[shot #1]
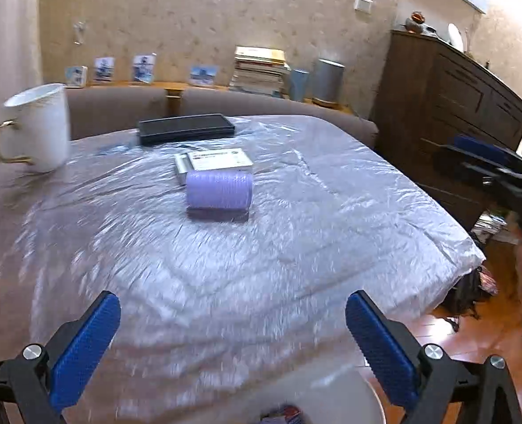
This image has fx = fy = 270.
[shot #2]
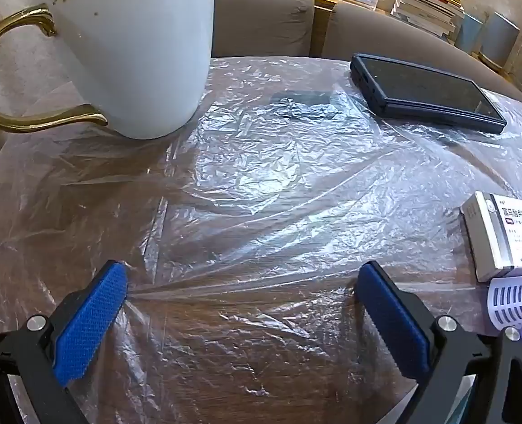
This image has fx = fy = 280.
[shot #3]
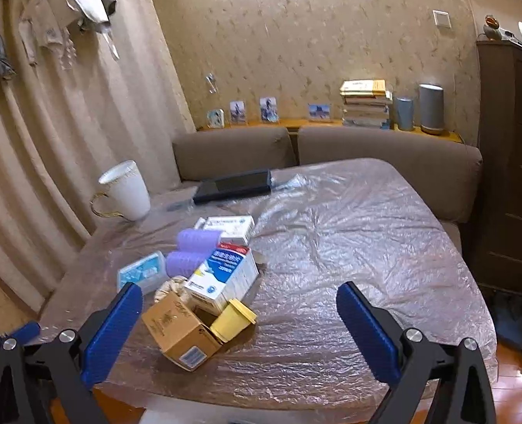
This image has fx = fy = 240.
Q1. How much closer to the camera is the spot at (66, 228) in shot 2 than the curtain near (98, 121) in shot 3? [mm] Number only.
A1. 998

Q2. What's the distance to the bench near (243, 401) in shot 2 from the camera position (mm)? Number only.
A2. 86

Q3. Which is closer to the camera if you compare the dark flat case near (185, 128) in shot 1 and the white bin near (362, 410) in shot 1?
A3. white bin

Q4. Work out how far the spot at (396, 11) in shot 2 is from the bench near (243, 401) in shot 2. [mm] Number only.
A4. 1148

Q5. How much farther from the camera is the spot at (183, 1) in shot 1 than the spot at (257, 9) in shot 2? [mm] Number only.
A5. 220

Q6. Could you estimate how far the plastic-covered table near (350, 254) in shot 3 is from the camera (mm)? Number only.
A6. 276

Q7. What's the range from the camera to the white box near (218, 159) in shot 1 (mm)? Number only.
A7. 346

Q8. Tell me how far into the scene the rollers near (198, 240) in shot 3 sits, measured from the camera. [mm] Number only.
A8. 309

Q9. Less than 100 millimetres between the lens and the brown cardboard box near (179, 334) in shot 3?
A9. No

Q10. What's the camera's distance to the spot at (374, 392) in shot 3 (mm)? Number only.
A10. 144

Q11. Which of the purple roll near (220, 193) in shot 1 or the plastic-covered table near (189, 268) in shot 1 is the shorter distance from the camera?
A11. plastic-covered table

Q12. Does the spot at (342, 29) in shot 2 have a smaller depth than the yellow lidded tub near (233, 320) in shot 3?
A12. No

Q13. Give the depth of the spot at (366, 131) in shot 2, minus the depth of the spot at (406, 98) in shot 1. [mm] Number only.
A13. -871

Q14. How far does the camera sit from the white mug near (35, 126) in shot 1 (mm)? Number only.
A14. 235

